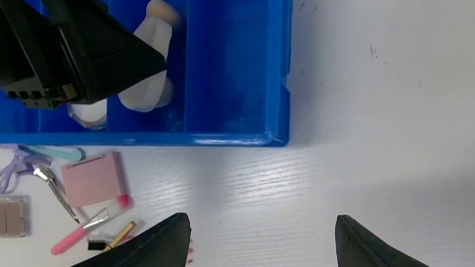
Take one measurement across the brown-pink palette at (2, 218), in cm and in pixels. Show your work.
Physical span ≈ 5.1 cm
Opposite edges: (2, 196), (2, 237)
Span in pixels = 237 - 196 = 41 px
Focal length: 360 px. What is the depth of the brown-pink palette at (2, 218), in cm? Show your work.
Depth = focal length × physical span / span in pixels = 360 × 5.1 / 41 = 44.8 cm
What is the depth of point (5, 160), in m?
0.450
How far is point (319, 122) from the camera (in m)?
0.360
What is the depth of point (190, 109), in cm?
33.3
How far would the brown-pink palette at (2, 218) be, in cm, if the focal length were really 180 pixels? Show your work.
Depth = focal length × physical span / span in pixels = 180 × 5.1 / 41 = 22.4 cm
